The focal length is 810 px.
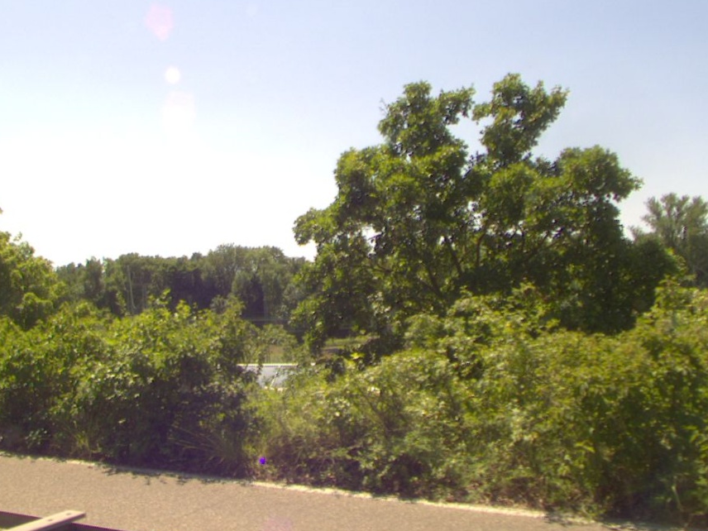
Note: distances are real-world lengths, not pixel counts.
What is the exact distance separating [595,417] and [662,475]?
0.59 meters

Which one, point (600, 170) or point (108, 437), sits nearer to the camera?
point (108, 437)

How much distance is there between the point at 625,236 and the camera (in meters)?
11.7

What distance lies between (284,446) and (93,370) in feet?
9.24

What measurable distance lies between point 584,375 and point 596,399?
197 mm

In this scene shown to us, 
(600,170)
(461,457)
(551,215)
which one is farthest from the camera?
(600,170)

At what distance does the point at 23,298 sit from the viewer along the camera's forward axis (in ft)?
48.8

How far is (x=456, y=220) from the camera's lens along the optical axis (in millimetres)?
11798

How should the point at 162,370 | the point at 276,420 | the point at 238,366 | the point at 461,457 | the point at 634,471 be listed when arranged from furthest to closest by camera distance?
the point at 276,420 → the point at 238,366 → the point at 162,370 → the point at 461,457 → the point at 634,471

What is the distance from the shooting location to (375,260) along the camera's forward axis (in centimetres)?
1308

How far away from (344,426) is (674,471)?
7.35 feet

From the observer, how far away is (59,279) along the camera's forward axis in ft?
47.9

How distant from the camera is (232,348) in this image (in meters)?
7.28

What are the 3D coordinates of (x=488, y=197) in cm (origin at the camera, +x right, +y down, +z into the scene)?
(209, -103, 1362)

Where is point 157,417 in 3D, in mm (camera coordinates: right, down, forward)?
(-1716, 1275, 6896)

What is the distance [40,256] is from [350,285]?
6.44 metres

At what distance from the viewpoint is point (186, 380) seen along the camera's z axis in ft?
22.5

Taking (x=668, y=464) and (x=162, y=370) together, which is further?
(x=162, y=370)

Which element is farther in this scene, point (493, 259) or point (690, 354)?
point (493, 259)

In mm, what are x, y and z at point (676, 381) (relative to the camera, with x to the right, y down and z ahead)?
(2106, 752, 5773)

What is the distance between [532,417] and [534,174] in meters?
6.11

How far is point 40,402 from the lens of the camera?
7766mm

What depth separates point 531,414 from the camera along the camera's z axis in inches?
229
